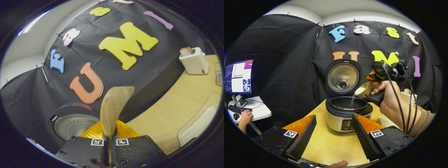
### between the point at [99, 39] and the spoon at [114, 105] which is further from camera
point at [99, 39]

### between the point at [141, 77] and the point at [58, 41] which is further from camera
point at [58, 41]

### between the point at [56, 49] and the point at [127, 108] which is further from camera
point at [56, 49]

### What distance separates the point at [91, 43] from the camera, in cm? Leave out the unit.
54.2

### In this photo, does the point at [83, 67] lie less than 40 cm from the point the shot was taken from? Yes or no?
No

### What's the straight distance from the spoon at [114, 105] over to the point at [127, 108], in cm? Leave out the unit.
54.2

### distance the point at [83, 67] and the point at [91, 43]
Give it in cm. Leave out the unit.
24.7

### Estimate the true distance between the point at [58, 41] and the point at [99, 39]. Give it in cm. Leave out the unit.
61.4

